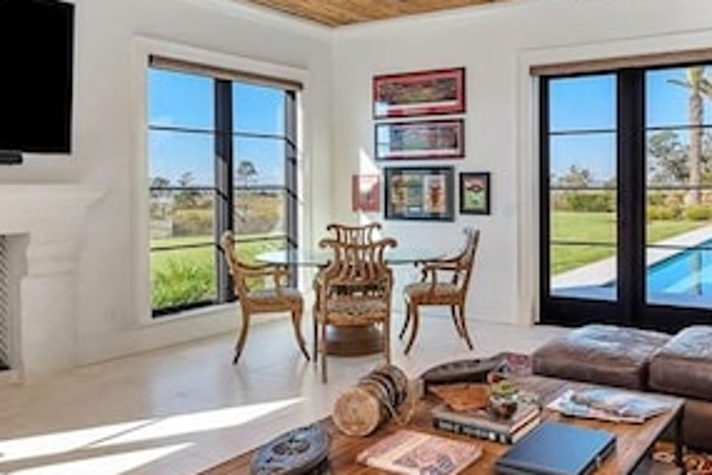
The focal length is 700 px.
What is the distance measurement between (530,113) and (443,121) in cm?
83

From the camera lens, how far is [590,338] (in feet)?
11.6

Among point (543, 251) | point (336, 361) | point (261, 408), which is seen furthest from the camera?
point (543, 251)

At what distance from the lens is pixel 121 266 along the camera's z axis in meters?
5.33

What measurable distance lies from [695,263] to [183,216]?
402cm

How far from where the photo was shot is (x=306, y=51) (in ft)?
21.7

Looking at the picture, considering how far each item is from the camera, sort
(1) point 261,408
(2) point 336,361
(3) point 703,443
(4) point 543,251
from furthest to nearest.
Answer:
(4) point 543,251 → (2) point 336,361 → (1) point 261,408 → (3) point 703,443

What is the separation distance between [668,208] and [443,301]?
1.91m

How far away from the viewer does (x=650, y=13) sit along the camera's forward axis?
507 cm

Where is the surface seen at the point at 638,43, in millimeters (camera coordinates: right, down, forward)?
(2192, -1503, 5123)

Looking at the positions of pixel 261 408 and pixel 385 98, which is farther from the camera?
pixel 385 98

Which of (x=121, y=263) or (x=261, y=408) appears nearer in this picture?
(x=261, y=408)

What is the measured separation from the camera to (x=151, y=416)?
3966 mm

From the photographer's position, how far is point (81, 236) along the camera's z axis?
501cm

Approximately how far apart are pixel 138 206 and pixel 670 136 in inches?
159

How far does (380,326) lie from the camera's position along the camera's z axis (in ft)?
17.9

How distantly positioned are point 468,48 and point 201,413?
3.78m

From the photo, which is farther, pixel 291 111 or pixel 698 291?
pixel 291 111

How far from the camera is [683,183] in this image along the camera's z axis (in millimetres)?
5122

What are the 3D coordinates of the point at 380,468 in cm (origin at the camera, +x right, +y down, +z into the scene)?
(8, 66, 207)

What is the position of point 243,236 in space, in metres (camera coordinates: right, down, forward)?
(-0.93, -0.03, 6.25)

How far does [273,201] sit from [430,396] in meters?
4.11

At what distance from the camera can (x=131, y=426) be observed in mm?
3825
